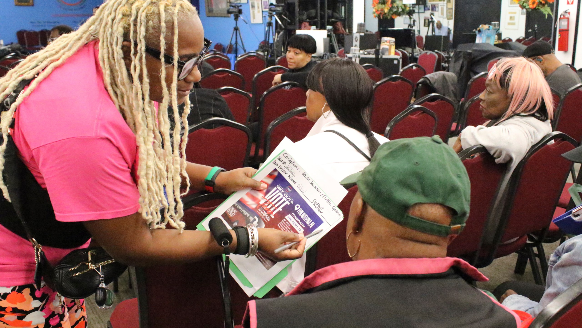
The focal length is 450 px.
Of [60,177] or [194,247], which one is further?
[194,247]

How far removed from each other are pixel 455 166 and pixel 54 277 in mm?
923

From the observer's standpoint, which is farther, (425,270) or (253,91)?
(253,91)

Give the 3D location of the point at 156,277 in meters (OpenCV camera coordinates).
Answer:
(-0.35, 0.29, 1.16)

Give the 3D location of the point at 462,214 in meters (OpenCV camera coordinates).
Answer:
(0.31, 0.09, 0.81)

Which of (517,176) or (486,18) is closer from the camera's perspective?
(517,176)

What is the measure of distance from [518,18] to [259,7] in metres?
6.99

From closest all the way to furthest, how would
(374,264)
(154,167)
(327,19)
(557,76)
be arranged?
1. (374,264)
2. (154,167)
3. (557,76)
4. (327,19)

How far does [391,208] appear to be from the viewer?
799 mm

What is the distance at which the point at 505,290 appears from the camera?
1.70 m

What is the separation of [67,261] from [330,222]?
25.3 inches

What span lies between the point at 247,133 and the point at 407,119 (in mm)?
960

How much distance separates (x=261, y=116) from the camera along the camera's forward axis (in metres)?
3.47

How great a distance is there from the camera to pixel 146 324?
121cm

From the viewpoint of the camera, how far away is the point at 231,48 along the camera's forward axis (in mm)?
12102

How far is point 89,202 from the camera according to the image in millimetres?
892

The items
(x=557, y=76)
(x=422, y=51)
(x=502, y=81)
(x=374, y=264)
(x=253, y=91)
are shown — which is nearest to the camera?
(x=374, y=264)

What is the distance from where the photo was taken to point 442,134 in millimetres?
3365

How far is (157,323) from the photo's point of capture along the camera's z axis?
122cm

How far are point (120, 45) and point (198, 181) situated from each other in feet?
1.52

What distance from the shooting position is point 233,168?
2.52m

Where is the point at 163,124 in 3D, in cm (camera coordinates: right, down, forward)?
(-29, -9, 103)

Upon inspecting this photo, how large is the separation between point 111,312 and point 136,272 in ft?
4.03
